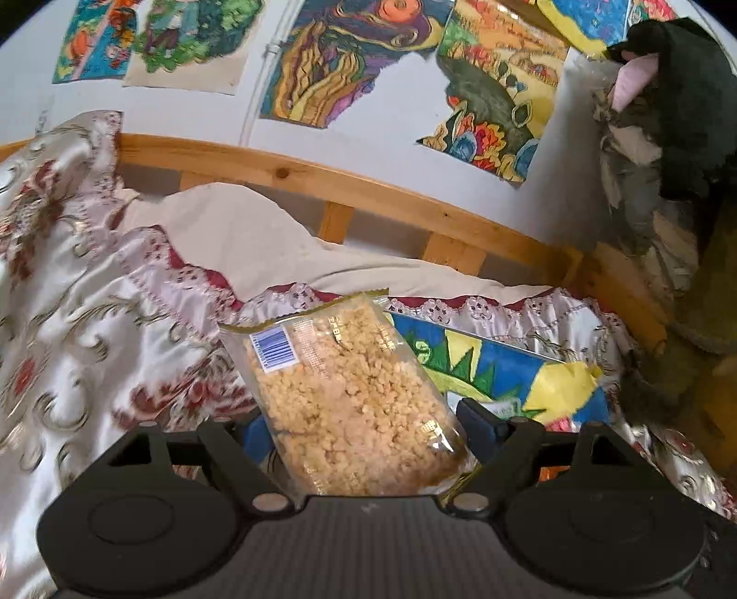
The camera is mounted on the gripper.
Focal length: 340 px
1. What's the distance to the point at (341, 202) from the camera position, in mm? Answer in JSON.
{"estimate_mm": 538}
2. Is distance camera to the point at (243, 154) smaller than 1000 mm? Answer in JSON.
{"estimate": true}
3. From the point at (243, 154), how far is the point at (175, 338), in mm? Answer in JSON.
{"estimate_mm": 322}
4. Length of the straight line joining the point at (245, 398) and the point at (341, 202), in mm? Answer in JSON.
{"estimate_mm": 358}
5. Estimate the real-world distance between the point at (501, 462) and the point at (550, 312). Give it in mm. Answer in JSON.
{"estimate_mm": 530}
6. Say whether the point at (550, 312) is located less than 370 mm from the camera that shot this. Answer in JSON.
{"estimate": false}
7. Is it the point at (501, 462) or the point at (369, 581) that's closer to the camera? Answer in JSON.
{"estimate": "point at (369, 581)"}
